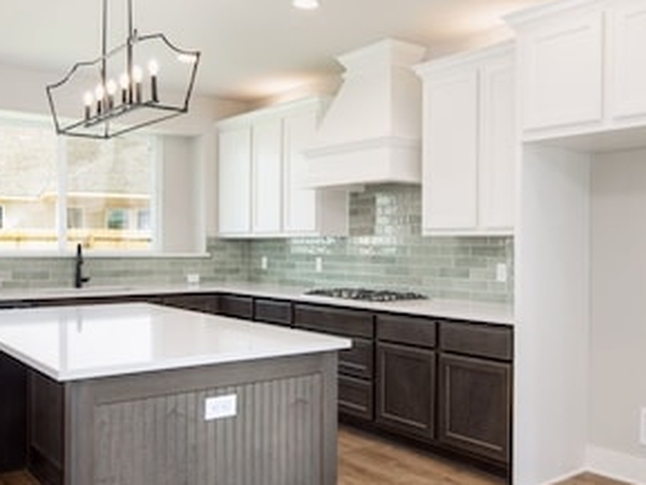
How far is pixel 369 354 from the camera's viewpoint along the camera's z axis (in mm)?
4727

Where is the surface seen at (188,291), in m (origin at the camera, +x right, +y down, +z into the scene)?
(-1.11, 0.43, 6.26)

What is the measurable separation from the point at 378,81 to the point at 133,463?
11.0 ft

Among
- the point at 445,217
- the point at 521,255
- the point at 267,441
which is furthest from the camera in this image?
the point at 445,217

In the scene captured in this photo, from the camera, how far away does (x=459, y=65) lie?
14.4ft

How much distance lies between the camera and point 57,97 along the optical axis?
6.24 metres

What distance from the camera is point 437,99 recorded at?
4.53 meters

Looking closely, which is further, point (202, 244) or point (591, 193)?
point (202, 244)

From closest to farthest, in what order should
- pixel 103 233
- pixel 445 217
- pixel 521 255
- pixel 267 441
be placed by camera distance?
pixel 267 441 → pixel 521 255 → pixel 445 217 → pixel 103 233

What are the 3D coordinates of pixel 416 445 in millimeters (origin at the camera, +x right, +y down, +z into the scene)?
(580, 1254, 4443)

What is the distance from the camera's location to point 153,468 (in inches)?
95.1

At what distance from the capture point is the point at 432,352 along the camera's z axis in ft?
13.9

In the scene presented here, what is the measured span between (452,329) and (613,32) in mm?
1701

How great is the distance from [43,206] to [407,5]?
11.8 feet

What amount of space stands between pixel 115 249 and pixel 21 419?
285 centimetres

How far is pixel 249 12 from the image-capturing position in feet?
15.3

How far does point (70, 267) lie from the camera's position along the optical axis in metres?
6.44

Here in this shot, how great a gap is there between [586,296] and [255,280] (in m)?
3.87

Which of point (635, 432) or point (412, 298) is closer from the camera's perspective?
point (635, 432)

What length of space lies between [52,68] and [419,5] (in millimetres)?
3145

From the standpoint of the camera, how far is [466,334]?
4.02 meters

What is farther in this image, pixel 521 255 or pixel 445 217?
pixel 445 217

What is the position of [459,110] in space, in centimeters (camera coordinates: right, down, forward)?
(80, -75, 439)
